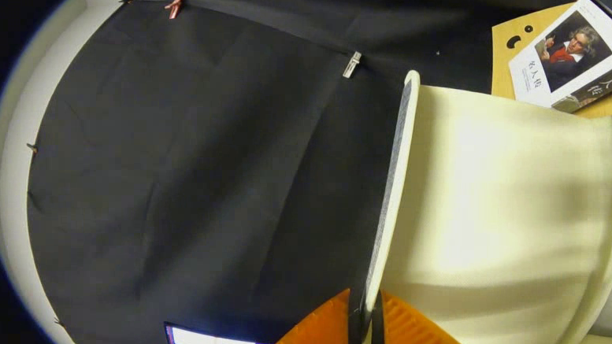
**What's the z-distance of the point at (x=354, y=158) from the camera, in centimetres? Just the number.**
76.8

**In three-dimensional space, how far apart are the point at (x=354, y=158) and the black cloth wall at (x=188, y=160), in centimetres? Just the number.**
48.4

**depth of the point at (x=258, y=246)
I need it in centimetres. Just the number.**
68.8

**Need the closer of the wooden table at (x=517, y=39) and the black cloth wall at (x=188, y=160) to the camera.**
wooden table

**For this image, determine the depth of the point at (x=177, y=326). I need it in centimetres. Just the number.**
49.5

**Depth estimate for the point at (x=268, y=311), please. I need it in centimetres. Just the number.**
66.5

